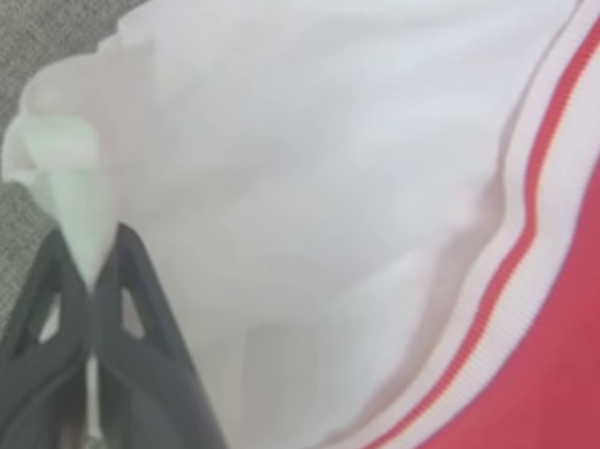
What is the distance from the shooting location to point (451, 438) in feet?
0.50

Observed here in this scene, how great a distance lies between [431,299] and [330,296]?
0.02 metres

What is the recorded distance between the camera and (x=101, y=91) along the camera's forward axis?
13.8 cm

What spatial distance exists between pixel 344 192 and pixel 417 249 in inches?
0.76

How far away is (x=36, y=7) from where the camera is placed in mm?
145

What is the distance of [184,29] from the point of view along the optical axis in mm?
146

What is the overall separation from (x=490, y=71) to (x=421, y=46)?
1.6cm

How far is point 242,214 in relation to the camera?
0.478ft

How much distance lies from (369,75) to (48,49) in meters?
0.07

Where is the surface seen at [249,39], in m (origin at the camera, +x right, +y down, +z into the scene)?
(-0.010, -0.039, 0.147)

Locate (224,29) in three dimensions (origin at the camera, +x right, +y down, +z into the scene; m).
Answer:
(-0.015, -0.041, 0.147)

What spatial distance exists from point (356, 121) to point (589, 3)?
0.05 meters

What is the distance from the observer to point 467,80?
0.513 ft

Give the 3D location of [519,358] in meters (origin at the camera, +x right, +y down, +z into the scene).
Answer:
(0.043, 0.027, 0.155)

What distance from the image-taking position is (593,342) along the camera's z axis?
0.16m

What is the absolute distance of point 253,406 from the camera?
14.9cm

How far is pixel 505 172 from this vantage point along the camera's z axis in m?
0.16
